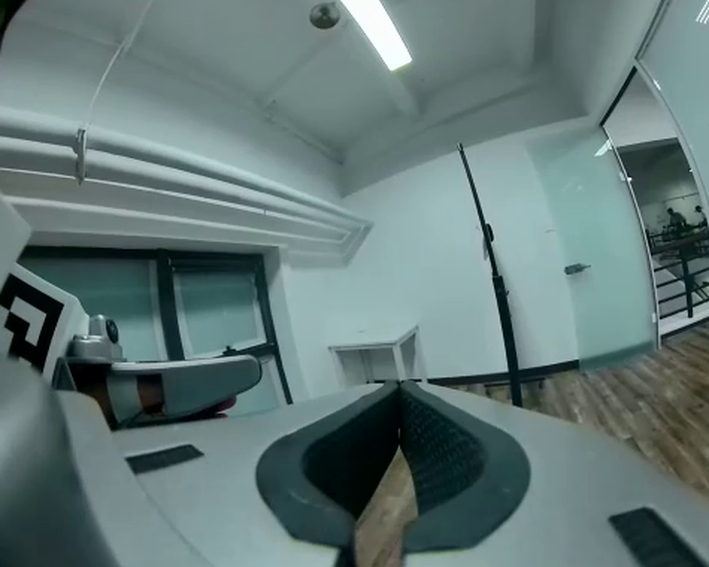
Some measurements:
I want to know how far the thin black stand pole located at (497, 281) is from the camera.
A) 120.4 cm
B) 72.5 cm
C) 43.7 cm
B
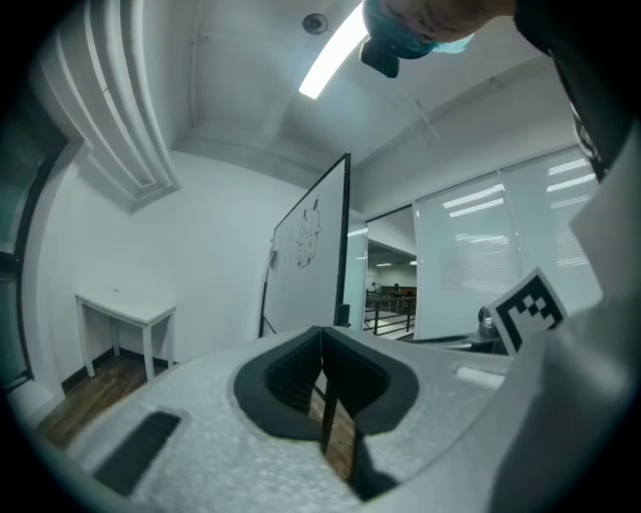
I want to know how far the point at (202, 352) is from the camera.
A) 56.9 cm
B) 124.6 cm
B
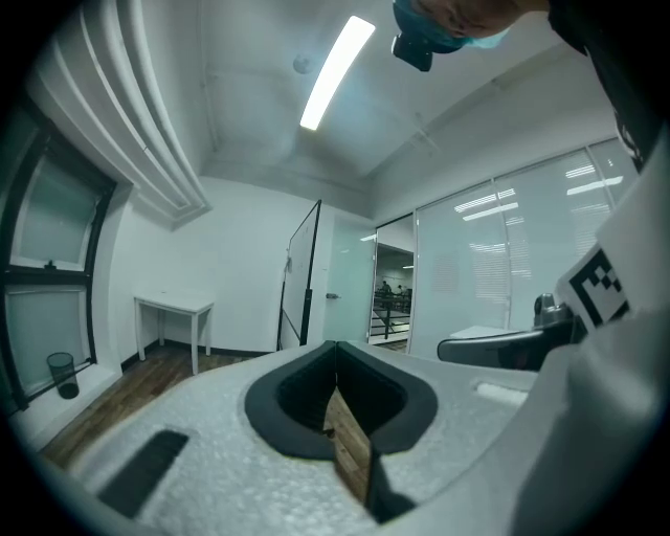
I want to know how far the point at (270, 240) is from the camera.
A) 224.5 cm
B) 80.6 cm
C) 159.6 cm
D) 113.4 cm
A
